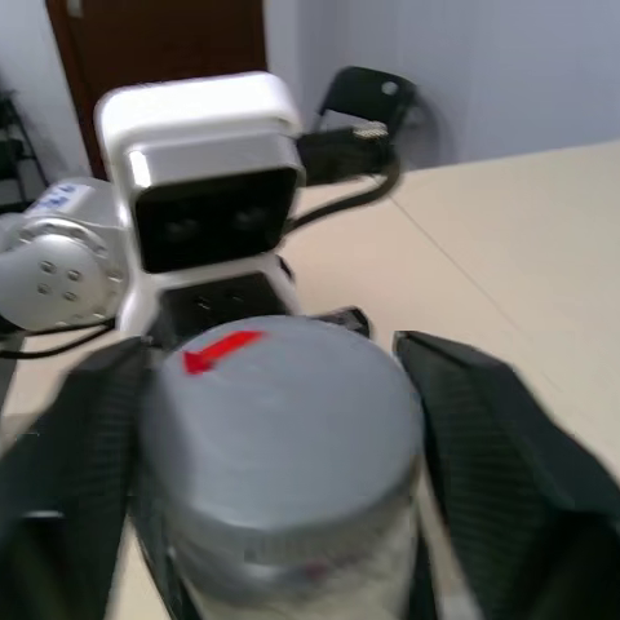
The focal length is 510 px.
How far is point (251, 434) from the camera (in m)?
0.07
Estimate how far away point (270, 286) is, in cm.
15.0
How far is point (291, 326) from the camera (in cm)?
9.6
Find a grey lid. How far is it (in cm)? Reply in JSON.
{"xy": [283, 451], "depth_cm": 7.3}
